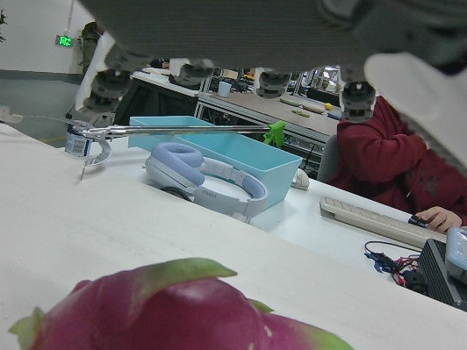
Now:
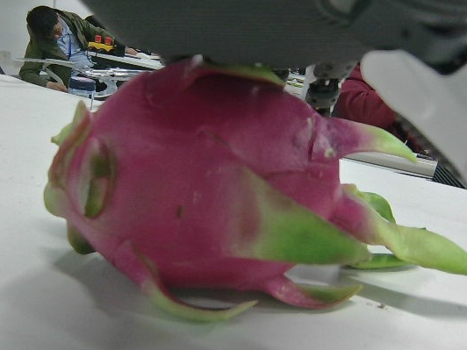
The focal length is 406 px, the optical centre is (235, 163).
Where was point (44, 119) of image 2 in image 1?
[31, 199]
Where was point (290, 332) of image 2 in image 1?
out of view
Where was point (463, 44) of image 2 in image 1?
on the gripper
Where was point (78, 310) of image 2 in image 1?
out of view
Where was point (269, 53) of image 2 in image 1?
on the gripper
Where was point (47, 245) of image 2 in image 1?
out of view
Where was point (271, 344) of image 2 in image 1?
out of view
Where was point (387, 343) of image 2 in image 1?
out of view
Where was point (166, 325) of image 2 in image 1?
out of view
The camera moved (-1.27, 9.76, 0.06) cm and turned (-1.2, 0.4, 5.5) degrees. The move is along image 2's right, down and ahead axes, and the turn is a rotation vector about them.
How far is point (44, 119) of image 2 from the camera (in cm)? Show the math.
In image 1: (31, 199)
Lens distortion: small
Corrected for the turn = (31, 199) rotated by (1.2, -0.4, -5.5) degrees = (32, 210)
Parallax in y = 210 - 119 = 91 px
Pixels from centre = 210 - 163 = 47 px
Depth = (focal length · move down - pixels from centre · move ahead) / parallax = (406 · 9.76 - 47 · 0.06) / 91 = (3962.56 - 2.82) / 91 = 3959.74 / 91 = 43.5 cm
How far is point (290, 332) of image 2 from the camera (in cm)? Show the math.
In image 1: out of view, so can't triangulate
Depth ≈ 17.5 cm
